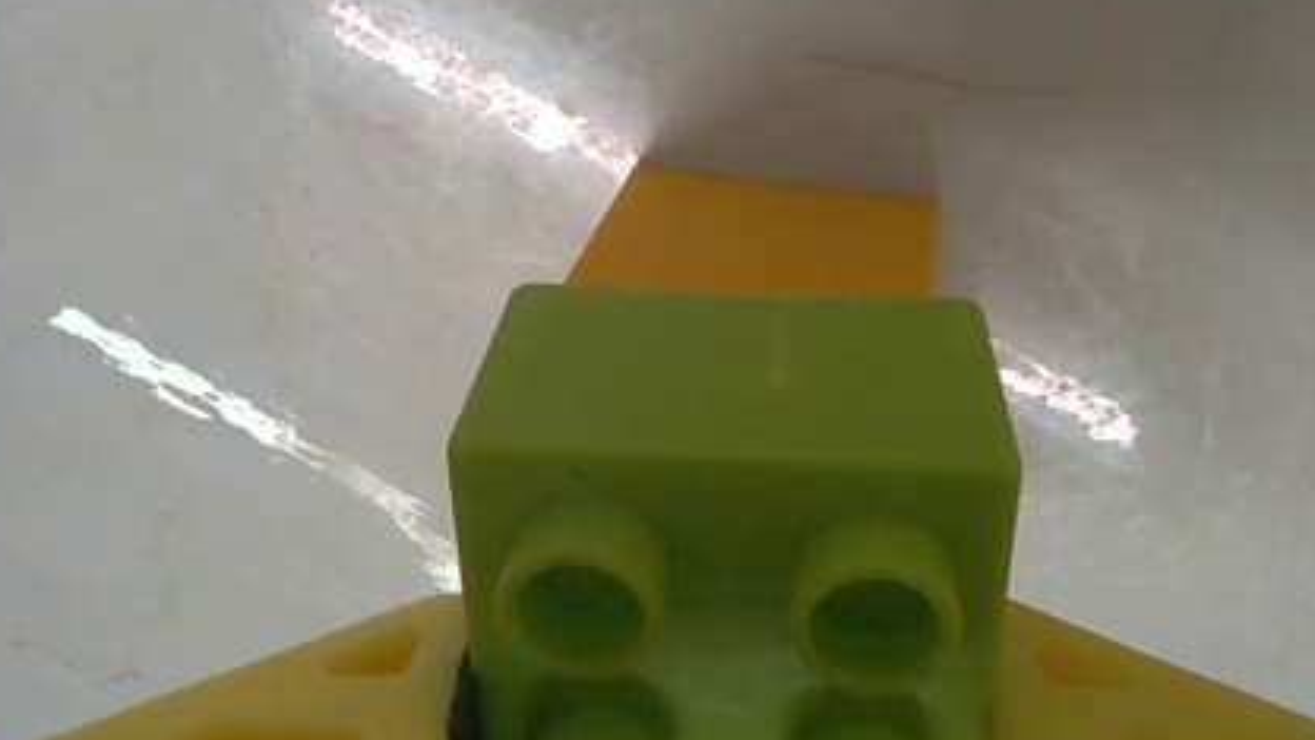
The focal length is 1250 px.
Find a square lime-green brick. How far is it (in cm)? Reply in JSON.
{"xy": [738, 510], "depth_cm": 6.7}
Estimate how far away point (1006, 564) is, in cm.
6.8
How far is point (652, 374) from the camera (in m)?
0.073
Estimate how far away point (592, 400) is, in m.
0.071
